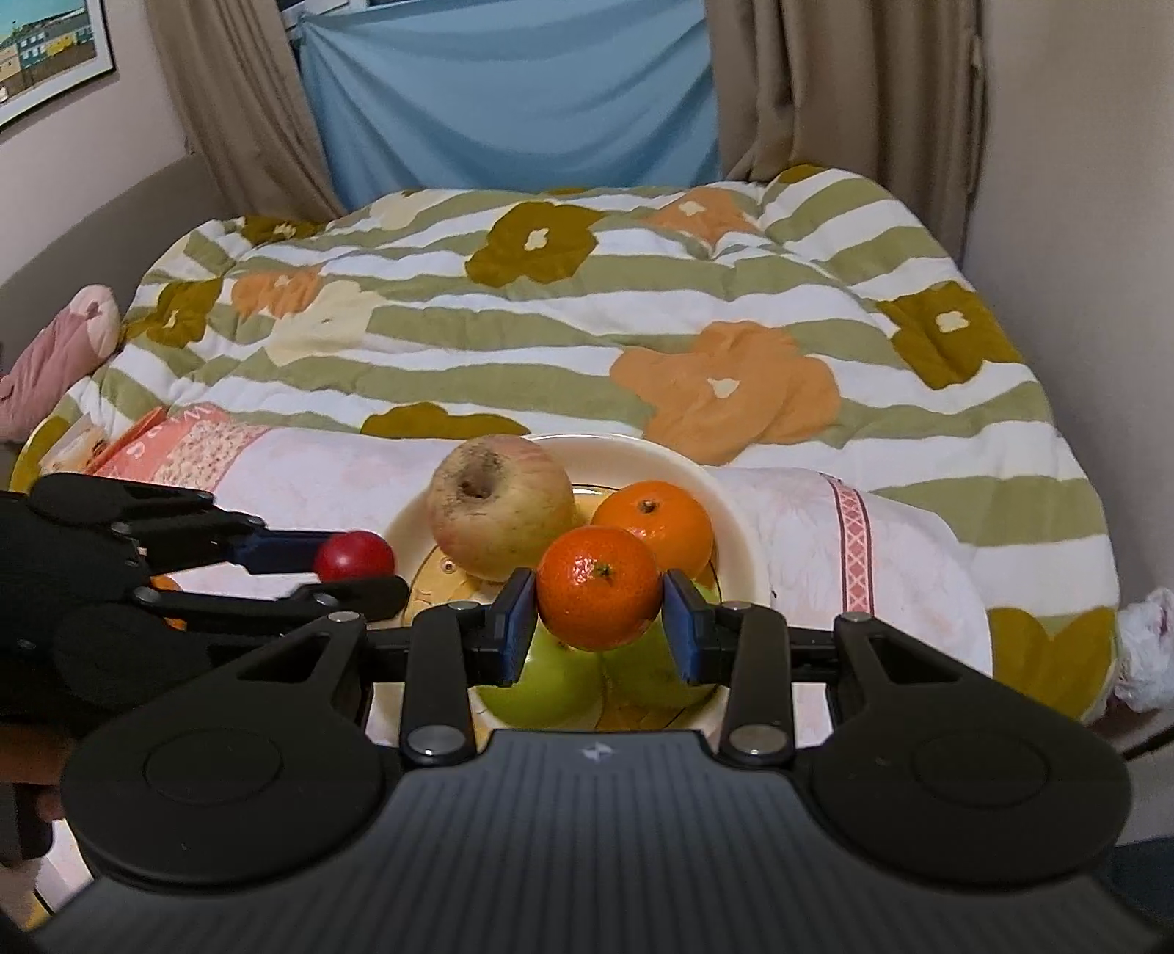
<question>To place the tangerine at the red fruit located at (353, 555), which direction across the image would it travel, left or right?</question>
<answer>left</answer>
<question>Quick check: is the tangerine narrow enough for fingers that open to 1.3 centimetres?</question>
<answer>Nope.</answer>
<question>Tell me whether the red fruit located at (353, 555) has to head closer to the camera or farther from the camera to reach the tangerine.</question>
<answer>closer</answer>
